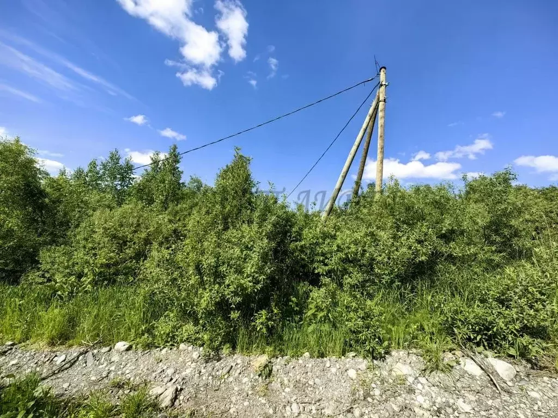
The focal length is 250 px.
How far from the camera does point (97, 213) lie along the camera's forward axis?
18.0 ft

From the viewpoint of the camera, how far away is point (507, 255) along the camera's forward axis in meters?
4.53

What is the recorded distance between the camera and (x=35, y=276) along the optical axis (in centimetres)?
451

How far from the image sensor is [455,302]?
306 centimetres

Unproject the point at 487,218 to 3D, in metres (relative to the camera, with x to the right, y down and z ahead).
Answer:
(3.73, 0.17, 4.46)

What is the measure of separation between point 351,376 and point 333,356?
1.11 ft

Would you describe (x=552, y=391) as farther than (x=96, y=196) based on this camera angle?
No

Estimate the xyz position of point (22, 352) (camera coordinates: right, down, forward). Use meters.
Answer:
(-3.38, 1.89, 3.29)

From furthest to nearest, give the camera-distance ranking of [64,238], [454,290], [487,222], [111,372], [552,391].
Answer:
[64,238] > [487,222] > [454,290] > [111,372] > [552,391]

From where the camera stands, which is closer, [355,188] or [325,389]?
[325,389]

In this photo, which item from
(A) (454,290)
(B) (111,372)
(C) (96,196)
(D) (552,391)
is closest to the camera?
(D) (552,391)

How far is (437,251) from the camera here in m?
4.04

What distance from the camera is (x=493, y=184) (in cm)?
503

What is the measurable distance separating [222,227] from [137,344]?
2.05 m

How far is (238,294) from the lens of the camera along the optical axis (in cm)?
312

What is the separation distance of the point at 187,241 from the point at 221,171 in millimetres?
2136

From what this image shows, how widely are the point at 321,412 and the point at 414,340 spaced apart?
4.68 feet

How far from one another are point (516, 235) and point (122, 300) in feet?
23.6

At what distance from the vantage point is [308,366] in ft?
9.29

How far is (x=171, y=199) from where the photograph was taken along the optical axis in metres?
7.88

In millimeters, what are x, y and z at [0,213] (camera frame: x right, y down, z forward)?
(-5776, 85, 5188)

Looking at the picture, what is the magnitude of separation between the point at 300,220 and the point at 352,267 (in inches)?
47.6

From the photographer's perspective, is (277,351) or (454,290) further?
(454,290)
